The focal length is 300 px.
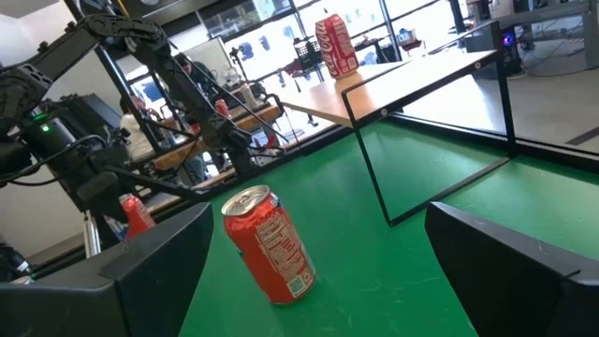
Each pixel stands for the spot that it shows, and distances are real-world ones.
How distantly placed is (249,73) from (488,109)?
2.334m

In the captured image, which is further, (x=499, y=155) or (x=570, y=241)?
(x=499, y=155)

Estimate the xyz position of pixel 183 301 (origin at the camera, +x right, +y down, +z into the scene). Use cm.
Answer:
(-3.3, 3.8, 8.6)

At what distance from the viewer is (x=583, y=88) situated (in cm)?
236.9

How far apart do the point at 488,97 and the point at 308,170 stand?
2324 millimetres

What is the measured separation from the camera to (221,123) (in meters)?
0.702

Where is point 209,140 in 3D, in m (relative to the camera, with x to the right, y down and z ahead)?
(-0.213, -0.068, 0.717)

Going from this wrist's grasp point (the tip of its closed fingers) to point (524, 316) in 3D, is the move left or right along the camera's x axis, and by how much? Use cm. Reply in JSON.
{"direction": "right", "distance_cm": 4.0}

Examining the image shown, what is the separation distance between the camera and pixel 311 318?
312 millimetres

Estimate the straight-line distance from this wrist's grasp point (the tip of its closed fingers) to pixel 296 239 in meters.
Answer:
0.233

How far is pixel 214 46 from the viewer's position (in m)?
2.159

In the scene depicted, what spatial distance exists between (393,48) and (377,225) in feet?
11.054

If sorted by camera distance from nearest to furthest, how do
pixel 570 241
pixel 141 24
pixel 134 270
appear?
pixel 134 270, pixel 570 241, pixel 141 24

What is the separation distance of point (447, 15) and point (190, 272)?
3.955 meters

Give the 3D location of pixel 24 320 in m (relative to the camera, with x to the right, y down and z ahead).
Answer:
(-0.038, 0.021, 0.041)

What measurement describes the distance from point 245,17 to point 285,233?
3448 millimetres

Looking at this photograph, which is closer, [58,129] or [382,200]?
[382,200]

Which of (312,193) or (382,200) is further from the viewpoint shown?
(312,193)

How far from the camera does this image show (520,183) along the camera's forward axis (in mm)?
374

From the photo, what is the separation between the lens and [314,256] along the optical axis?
1.318 feet

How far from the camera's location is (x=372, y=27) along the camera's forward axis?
127.51 inches

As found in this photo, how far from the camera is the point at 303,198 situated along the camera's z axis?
1.841 feet

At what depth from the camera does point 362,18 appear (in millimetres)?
3203

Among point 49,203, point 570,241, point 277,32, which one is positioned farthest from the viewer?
point 277,32

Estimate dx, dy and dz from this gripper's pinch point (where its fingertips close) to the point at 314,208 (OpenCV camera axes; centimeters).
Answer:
(1.4, 4.7, 40.7)

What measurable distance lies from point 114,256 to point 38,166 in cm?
53.4

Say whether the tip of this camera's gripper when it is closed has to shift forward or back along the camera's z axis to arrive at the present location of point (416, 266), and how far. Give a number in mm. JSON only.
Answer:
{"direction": "forward", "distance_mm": 210}
